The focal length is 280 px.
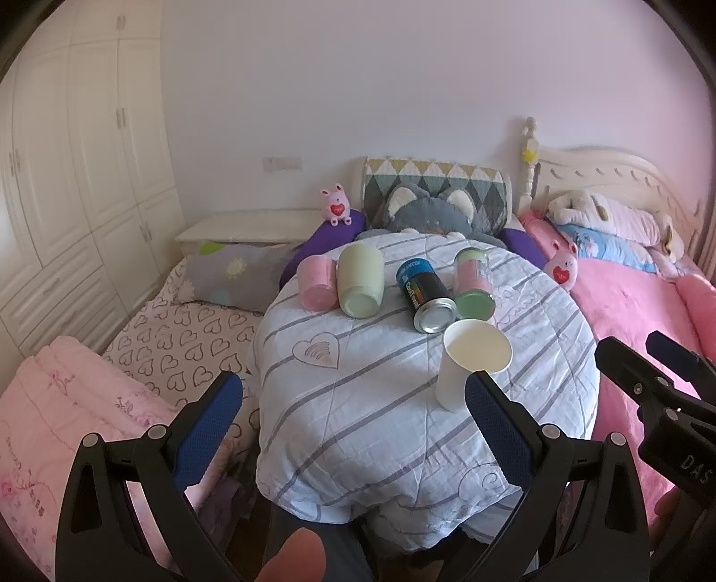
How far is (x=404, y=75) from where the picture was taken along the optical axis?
991mm

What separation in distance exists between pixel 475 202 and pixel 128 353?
65.89 inches

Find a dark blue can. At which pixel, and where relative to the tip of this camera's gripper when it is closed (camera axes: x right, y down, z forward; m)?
(423, 296), offset (0.096, -0.034, 0.230)

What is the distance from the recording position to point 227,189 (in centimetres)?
159.6

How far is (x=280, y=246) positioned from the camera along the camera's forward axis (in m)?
1.191

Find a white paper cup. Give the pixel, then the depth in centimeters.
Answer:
[471,363], 23.6 centimeters

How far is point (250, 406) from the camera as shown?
75.8cm

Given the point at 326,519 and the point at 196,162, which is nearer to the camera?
the point at 326,519

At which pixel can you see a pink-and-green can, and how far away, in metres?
[475,284], 0.365 metres

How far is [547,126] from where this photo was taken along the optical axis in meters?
0.912

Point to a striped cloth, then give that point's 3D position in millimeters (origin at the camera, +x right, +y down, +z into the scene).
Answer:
[358, 403], at (8, 120, 290)

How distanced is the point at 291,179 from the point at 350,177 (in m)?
0.349

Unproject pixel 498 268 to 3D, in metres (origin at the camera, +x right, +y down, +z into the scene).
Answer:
(0.302, -0.054, 0.510)

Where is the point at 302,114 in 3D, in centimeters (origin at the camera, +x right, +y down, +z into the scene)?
(-26.2, -96.0, 122.8)

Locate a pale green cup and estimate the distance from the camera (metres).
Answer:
(360, 282), 0.387 metres

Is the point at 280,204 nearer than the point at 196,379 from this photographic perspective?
No

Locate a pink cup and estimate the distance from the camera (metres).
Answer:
(316, 282), 0.403 metres

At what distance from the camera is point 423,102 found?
3.451 ft

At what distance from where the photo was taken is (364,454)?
9.65 inches

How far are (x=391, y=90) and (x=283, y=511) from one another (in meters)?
1.542

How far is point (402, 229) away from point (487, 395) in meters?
1.035

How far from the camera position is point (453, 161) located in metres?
1.179

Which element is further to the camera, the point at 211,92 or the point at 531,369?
the point at 211,92
